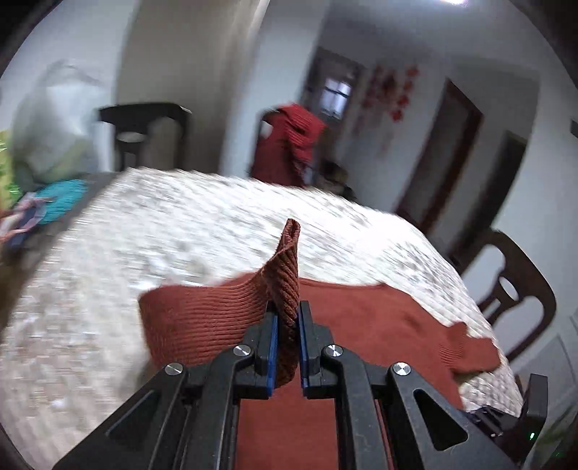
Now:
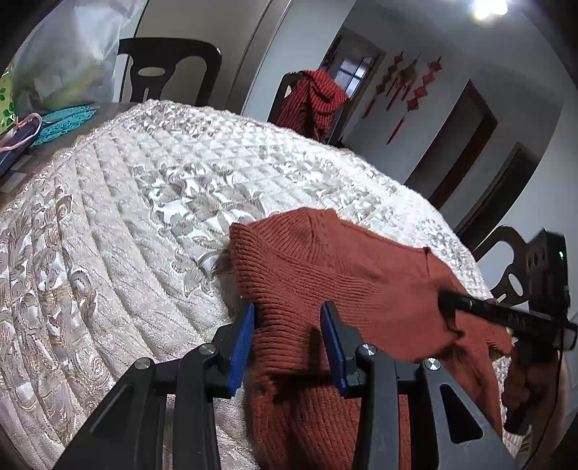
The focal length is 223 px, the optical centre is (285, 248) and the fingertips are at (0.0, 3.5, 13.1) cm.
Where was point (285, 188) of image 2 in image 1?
[237, 254]
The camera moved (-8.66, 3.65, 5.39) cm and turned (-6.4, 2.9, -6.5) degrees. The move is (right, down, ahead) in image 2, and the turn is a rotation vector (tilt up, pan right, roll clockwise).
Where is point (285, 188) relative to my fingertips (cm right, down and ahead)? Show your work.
Match in image 1: (237, 254)
Lens distortion: small
Without the rotation = (237, 254) rotated by (6.4, -2.9, 6.5) degrees = (226, 223)
Shift in x = 226 - 285 = -59 px
Pixels from centre = 226 - 285 = -59 px
Depth = (focal length * move right - pixels from centre * move ahead) / shift = (223 * (-8.66) - (-59) * 5.39) / (-59) = (-1931.18 - (-318.01)) / (-59) = -1613.17 / (-59) = 27.3 cm
Right of the camera ~ 0.0 cm
Down from the camera ~ -7.5 cm
Offset = (right, down, depth) - fingertips = (0.0, -7.5, 27.3) - (0.0, 3.5, 13.1) = (0.0, -11.0, 14.2) cm
Between the fingers? no
